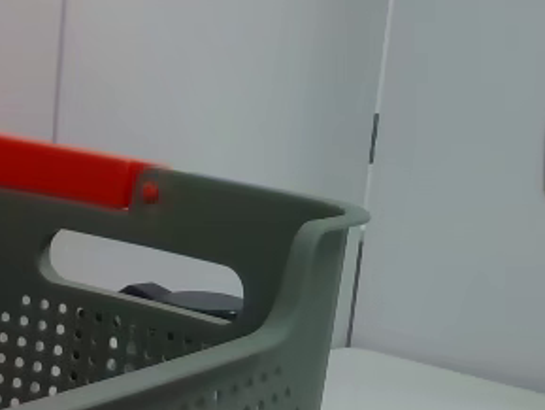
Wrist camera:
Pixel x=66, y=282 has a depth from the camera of 55.7 centimetres.
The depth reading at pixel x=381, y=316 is 100.2 centimetres.
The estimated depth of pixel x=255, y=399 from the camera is 39.7 centimetres.
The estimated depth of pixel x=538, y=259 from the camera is 93.5 centimetres.
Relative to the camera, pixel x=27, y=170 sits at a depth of 55.7 centimetres.
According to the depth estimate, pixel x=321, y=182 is 93.5 centimetres from the camera.
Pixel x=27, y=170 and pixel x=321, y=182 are 40.9 centimetres apart.
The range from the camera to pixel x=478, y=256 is 95.8 centimetres.
